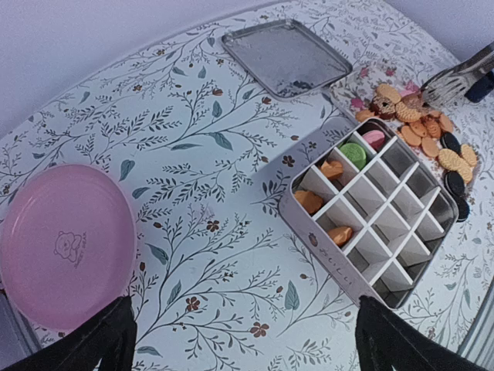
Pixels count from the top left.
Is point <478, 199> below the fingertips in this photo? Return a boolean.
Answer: False.
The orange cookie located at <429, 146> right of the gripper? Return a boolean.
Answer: True
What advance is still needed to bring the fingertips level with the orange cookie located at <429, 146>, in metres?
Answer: 0.294 m.
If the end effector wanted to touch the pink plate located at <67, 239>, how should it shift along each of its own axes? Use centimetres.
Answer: 21.3 cm to the left / 8.8 cm down / 14.3 cm forward.
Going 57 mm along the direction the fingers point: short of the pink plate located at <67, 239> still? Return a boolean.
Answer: True
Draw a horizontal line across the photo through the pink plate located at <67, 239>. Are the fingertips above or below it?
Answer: Below.
